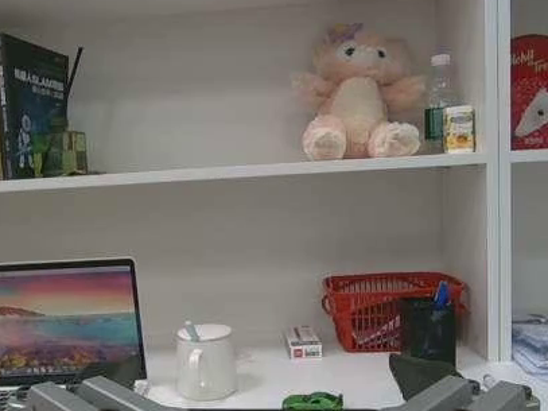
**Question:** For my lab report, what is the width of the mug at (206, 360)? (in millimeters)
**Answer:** 85 mm

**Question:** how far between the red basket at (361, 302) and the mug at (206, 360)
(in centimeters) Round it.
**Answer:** 31 cm

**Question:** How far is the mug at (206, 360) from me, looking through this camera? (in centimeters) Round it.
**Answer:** 77 cm

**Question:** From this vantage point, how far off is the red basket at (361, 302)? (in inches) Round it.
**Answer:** 36 in

